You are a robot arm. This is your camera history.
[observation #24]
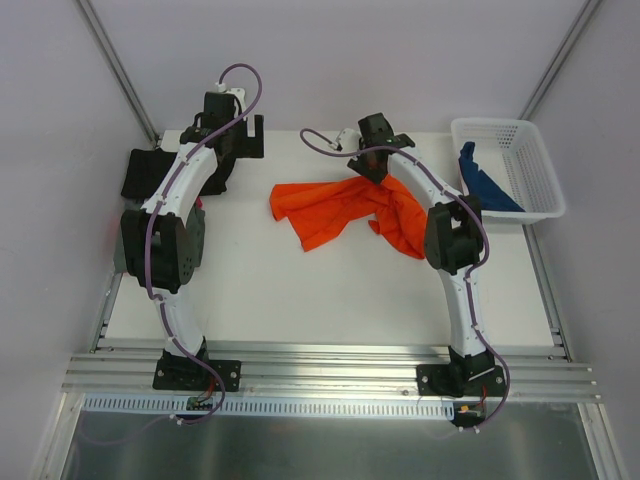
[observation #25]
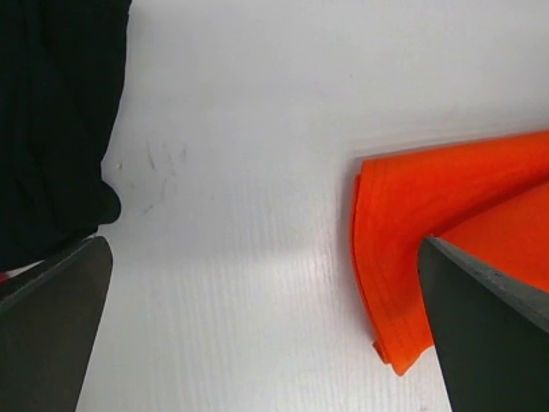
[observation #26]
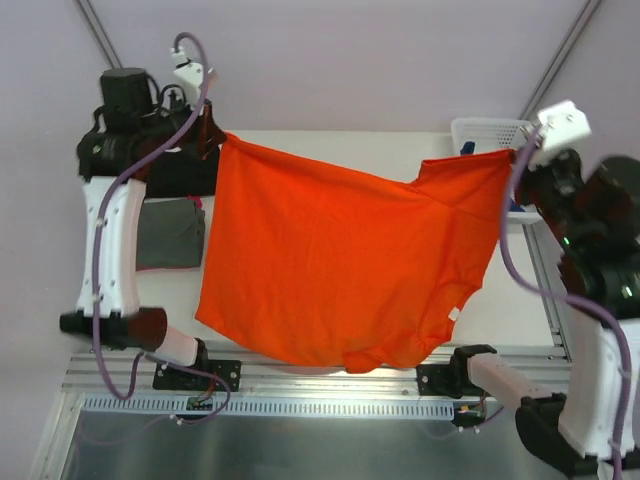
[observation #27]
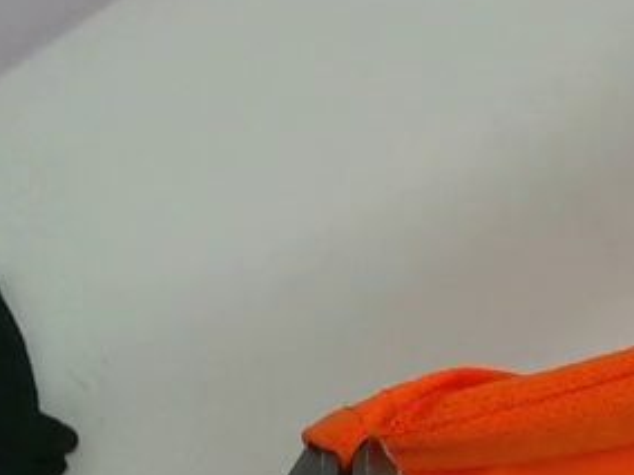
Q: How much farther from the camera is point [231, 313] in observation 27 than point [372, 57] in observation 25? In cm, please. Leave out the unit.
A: 24.5
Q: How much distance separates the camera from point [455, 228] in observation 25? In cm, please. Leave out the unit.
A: 31.7
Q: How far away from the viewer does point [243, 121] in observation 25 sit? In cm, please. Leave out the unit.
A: 32.4
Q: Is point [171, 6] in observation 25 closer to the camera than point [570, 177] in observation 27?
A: yes
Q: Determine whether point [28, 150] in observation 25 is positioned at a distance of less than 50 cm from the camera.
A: yes
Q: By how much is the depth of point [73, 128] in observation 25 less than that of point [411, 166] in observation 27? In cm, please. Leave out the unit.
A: 30.0
